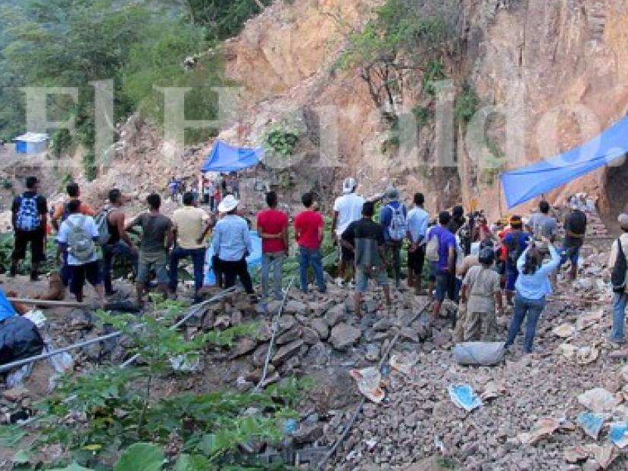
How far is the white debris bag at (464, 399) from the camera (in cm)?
655.1
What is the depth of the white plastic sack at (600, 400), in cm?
619.5
